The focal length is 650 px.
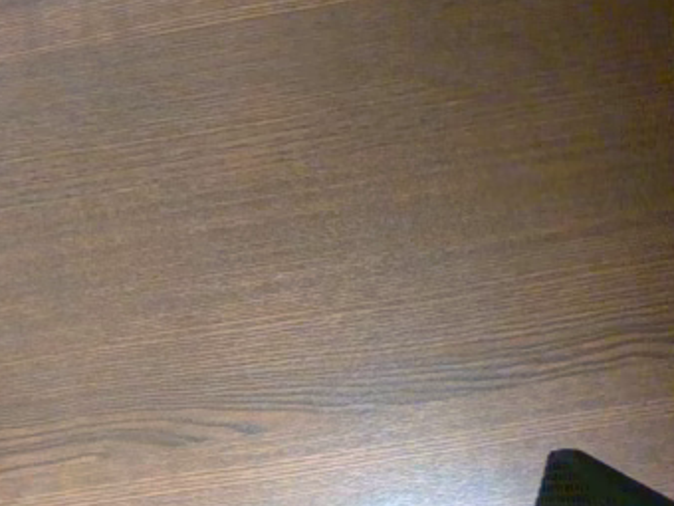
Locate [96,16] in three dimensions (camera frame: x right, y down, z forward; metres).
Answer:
(-0.168, -0.166, 0.427)

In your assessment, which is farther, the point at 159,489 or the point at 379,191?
the point at 379,191

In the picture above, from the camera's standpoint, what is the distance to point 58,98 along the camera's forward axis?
0.415m

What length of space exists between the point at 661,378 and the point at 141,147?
375 millimetres

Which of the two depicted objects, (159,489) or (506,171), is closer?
(159,489)

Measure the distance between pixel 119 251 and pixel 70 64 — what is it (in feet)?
0.447

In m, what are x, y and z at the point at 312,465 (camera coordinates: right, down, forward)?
(-0.017, 0.135, 0.415)

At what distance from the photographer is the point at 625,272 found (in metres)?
0.470

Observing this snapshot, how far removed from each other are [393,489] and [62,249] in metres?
0.265

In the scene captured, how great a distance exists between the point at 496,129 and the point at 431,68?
0.062 meters

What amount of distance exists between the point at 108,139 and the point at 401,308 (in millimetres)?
227

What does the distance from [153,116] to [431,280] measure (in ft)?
0.713

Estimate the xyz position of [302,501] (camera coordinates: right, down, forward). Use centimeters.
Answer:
(-2.3, 15.7, 41.1)

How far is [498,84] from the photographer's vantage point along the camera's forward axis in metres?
0.472

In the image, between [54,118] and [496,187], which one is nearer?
[54,118]

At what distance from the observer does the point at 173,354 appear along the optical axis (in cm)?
40.8

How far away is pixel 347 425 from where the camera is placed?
1.387ft

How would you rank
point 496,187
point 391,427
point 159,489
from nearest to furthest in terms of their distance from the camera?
point 159,489, point 391,427, point 496,187

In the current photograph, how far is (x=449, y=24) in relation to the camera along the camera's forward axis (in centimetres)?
47.2

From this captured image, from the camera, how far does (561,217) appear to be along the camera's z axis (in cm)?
46.7

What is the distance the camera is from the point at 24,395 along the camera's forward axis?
387 mm

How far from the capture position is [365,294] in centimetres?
43.6

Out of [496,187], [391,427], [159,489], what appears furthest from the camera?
[496,187]
